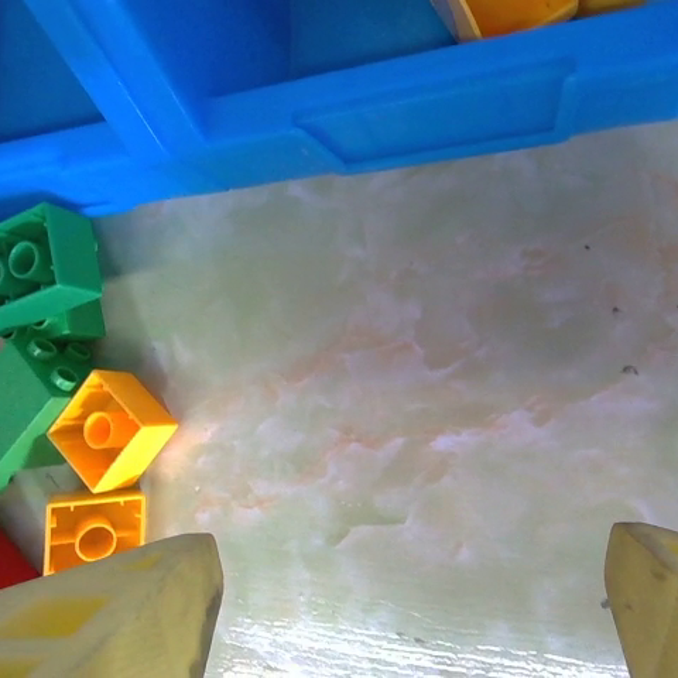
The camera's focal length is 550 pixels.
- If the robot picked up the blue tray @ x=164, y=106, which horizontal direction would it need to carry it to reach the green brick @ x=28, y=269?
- Left.
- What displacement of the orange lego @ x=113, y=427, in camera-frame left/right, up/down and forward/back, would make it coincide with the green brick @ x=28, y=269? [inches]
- 1.2 inches left; 2.2 inches up; 0.1 inches back.
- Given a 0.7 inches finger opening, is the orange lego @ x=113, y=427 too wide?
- Yes.
